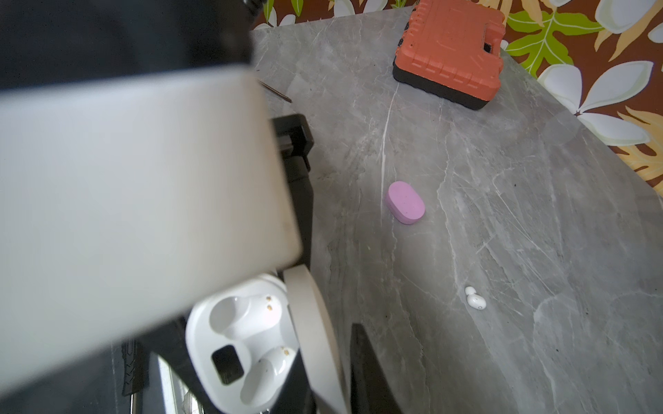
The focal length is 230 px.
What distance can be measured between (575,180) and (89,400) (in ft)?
2.354

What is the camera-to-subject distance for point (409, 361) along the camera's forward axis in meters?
0.264

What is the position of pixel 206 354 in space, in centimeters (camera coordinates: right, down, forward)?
(-4.6, 5.2, 8.7)

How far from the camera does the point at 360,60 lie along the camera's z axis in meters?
0.484

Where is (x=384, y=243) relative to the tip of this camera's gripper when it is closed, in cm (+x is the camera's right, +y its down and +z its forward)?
(7.5, -0.3, 22.5)

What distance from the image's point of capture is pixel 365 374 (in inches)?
2.63

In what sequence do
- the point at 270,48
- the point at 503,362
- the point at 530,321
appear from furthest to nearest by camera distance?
the point at 270,48 > the point at 530,321 > the point at 503,362

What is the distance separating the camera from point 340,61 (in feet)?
1.563

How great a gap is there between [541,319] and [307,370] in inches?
14.75

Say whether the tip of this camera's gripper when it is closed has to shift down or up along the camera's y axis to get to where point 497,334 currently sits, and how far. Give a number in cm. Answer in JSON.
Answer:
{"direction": "down", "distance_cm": 9.7}

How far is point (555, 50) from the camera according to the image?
511mm

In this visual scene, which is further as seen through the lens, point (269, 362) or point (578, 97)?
point (578, 97)

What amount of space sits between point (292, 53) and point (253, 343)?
0.507 m

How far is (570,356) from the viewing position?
0.936ft

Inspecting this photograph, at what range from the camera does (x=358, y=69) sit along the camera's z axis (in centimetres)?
47.1

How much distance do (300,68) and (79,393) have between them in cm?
51.0

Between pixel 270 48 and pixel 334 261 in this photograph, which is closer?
pixel 334 261

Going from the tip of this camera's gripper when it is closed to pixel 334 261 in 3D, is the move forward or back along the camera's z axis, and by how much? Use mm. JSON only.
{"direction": "forward", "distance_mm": 208}

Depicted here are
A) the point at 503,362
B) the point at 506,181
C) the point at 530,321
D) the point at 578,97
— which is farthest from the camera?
the point at 578,97

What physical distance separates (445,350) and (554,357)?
0.138m

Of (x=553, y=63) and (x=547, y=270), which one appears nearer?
(x=547, y=270)

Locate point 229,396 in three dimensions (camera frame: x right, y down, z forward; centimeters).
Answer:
(-4.0, 7.0, 9.1)

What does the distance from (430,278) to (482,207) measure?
0.148 metres

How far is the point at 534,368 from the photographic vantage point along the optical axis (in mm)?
275

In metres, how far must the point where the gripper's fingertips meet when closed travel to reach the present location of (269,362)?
0.027

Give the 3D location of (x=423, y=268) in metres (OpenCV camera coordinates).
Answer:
(0.123, 0.078, 0.311)

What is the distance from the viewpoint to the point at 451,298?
298 mm
